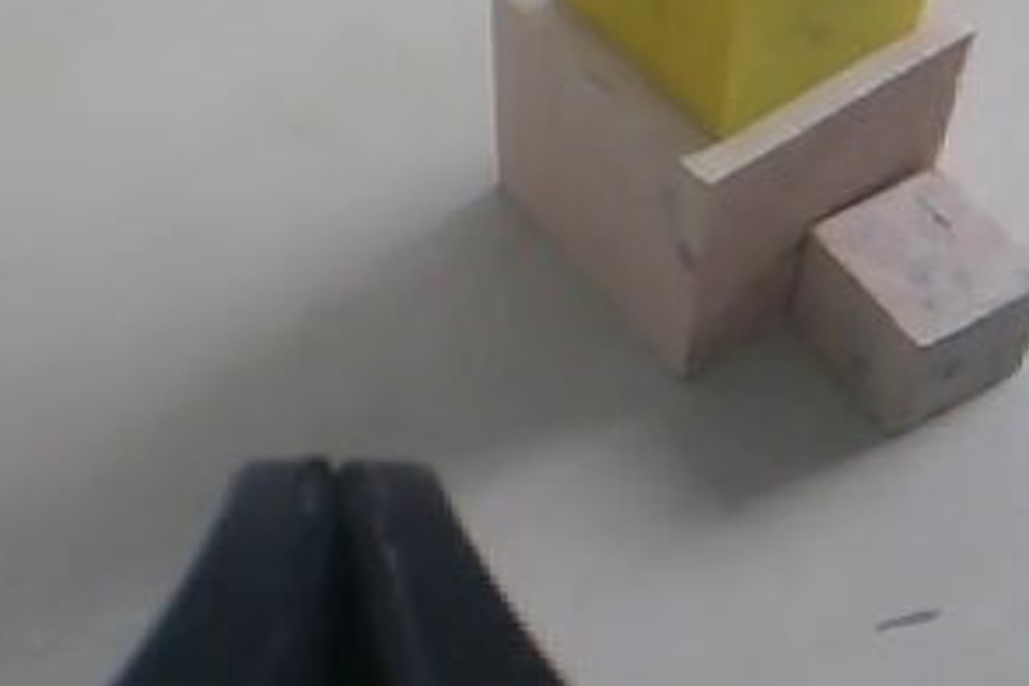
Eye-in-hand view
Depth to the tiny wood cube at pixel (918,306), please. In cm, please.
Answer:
about 39.6 cm
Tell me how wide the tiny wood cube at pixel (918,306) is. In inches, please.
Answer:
about 2.1 in
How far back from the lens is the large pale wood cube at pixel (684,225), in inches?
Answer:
about 15.3 in
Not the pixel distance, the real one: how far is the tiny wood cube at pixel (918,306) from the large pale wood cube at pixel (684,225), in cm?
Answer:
about 5.8 cm
